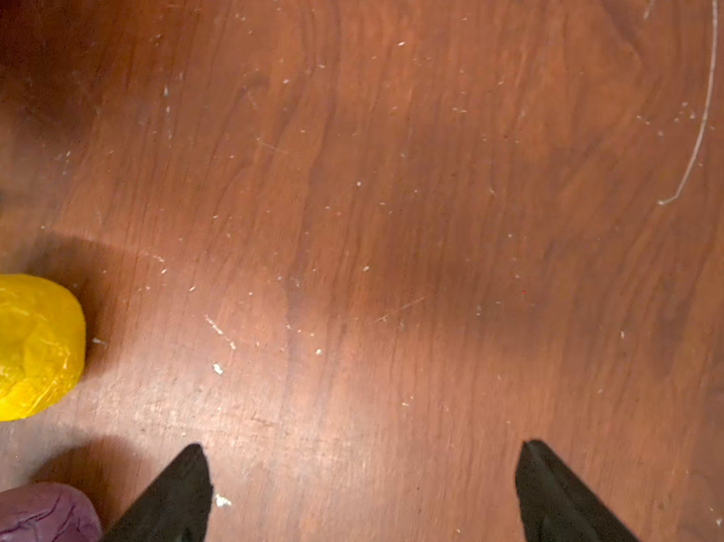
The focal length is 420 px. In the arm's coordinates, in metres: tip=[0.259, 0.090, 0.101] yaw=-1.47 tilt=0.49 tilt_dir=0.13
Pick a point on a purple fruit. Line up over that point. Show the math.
Purple fruit: at (23, 537)
Where the gripper would land: (362, 352)
Offset right in the picture ≈ -0.125 m
Offset up in the picture ≈ -0.056 m
Picture right, in the arm's axes = (cos(yaw), sin(yaw)) = (cos(-1.47), sin(-1.47)) = (0.101, -0.995)
Picture up, in the arm's axes = (-sin(yaw), cos(yaw)) = (0.995, 0.101)
Move = offset right × picture right + offset up × picture up = -0.125 × (0.101, -0.995) + (-0.056) × (0.995, 0.101) = (-0.068, 0.119) m
New position = tip + move = (0.259, 0.090) + (-0.068, 0.119) = (0.191, 0.209) m
Length of the move = √((-0.068)² + 0.119²) = 0.137 m
Lined up before moving (within 0.02 m)? 0.137 ≥ 0.02, so no
